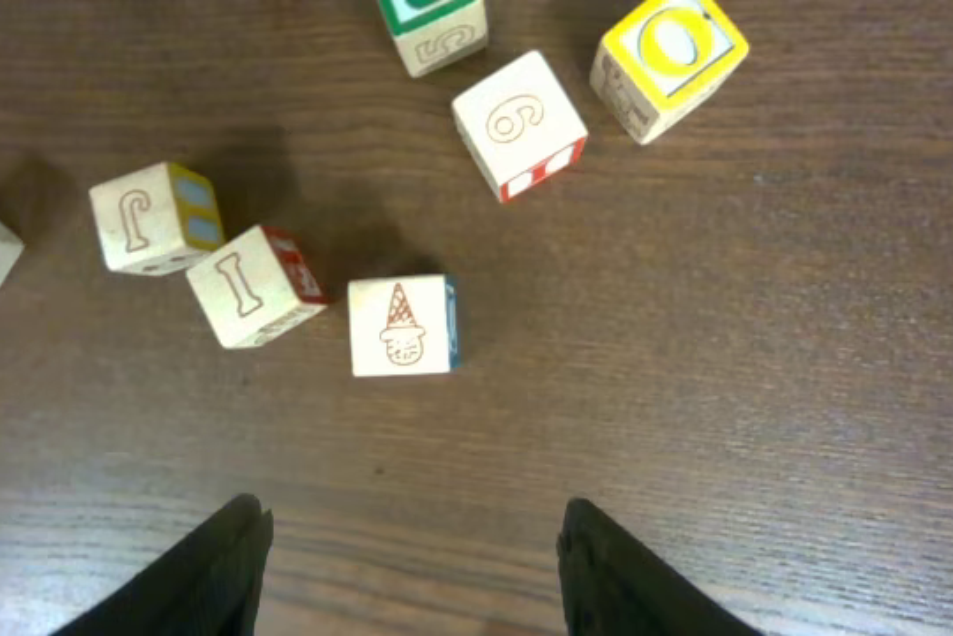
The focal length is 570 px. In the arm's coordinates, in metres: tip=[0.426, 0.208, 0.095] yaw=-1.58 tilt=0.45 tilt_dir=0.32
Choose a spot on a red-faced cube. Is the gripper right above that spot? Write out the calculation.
Red-faced cube: pixel (523, 129)
Spot straight below the gripper: (458, 416)
Error right in the image ≈ 0.021 m
Error up in the image ≈ 0.089 m
Image right, in the arm's axes = (cos(yaw), sin(yaw)) = (cos(-1.58), sin(-1.58)) = (-0.009, -1.000)
Image up, in the arm's axes = (-sin(yaw), cos(yaw)) = (1.000, -0.009)
Move = error right × image right + error up × image up = 0.021 × (-0.009, -1.000) + 0.089 × (1.000, -0.009) = (0.089, -0.022) m
Target = tip + move = (0.426, 0.208) + (0.089, -0.022) = (0.515, 0.186) m
Distance to move = √(0.089² + (-0.022)²) = 0.092 m
Lined up (within 0.02 m)? 0.092 ≥ 0.02, so no
